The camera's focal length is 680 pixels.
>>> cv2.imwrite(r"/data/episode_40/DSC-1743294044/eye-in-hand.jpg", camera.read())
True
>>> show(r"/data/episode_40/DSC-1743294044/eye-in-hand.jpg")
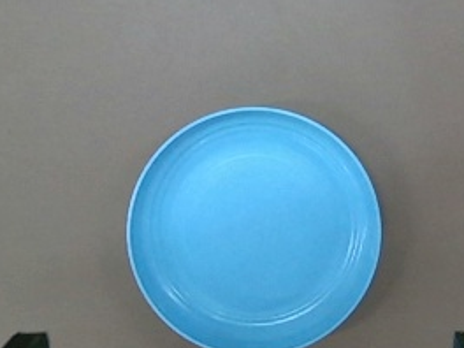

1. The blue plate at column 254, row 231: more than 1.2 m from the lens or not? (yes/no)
no
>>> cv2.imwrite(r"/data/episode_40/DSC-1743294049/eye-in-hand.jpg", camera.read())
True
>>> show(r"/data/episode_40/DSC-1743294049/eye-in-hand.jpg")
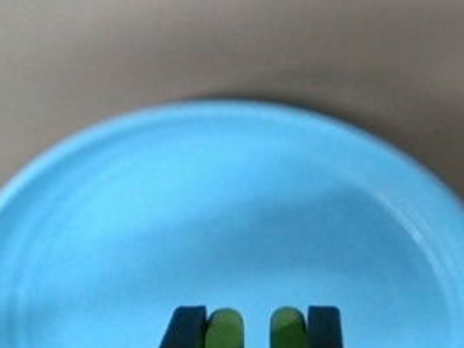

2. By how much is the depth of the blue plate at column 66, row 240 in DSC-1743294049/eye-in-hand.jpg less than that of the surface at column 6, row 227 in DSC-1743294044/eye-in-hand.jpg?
0.331 m
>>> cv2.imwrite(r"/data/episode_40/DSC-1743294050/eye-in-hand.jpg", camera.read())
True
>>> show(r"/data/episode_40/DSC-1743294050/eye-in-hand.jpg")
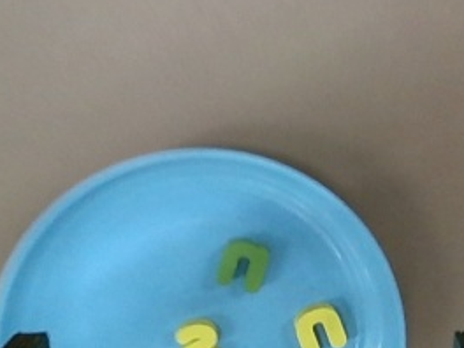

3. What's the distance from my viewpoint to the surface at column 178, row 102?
0.342 m
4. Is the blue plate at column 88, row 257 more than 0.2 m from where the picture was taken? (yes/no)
yes
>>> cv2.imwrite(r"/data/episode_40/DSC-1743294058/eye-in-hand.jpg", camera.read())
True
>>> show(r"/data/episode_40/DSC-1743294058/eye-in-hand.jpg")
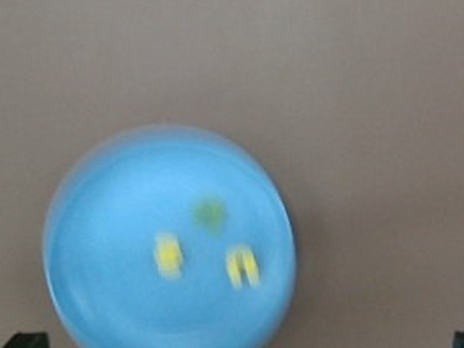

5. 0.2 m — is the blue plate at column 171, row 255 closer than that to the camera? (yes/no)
no
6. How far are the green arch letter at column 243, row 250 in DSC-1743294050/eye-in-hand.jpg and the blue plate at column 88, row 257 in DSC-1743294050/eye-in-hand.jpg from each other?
0.077 m
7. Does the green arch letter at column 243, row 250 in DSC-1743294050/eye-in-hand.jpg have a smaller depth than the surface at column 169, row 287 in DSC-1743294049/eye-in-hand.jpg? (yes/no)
no
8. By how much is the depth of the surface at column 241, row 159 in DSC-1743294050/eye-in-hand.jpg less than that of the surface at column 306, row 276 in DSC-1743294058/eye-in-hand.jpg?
0.265 m
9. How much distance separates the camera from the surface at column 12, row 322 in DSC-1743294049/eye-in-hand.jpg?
0.261 m
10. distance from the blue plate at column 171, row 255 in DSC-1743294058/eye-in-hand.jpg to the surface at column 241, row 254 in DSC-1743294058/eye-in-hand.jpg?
0.058 m
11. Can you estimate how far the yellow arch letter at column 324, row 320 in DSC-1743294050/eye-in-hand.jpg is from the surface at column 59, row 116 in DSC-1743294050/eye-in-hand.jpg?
0.167 m
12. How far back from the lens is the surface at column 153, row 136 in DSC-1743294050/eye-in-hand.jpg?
0.346 m
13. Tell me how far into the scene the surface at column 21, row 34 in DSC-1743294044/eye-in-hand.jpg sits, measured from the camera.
0.554 m
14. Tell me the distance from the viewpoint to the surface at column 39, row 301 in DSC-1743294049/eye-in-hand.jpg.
0.260 m
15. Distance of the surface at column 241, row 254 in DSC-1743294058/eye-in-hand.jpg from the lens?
0.582 m
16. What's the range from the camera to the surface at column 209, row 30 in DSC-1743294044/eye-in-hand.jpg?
0.543 m
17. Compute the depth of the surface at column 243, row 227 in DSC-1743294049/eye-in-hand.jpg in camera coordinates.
0.242 m
